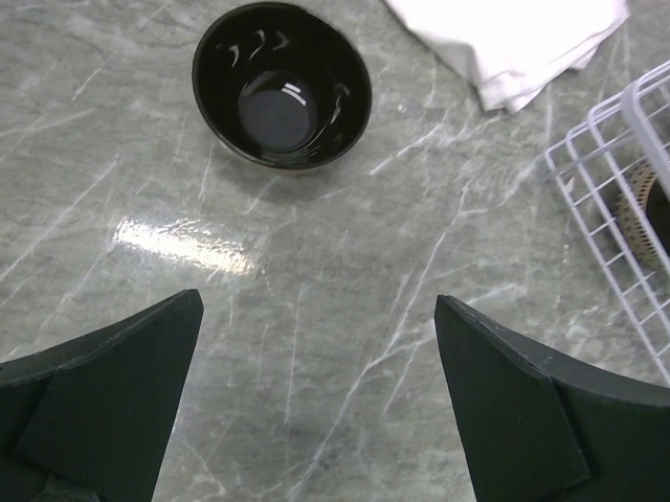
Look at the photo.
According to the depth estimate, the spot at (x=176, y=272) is 280 millimetres from the camera.
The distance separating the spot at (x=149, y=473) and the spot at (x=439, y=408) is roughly 253 millimetres.
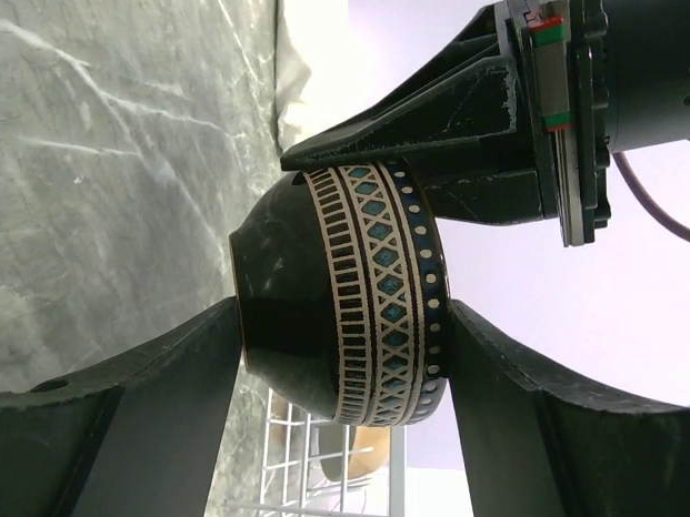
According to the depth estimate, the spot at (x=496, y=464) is 90 millimetres from the camera.
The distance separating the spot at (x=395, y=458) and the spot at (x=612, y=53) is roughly 246 millimetres.
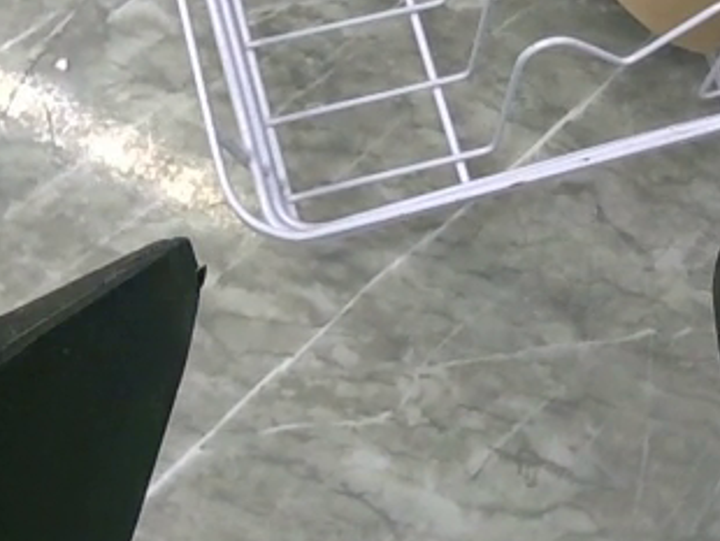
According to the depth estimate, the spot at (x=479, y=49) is 357 millimetres from the camera.
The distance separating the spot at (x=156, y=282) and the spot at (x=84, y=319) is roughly 23 millimetres.
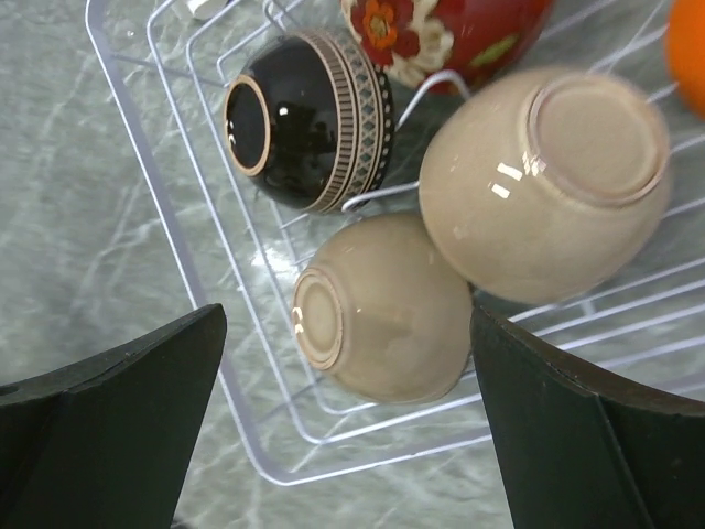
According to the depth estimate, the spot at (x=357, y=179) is 237 millimetres from the camera.
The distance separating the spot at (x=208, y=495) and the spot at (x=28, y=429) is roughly 413 millimetres.
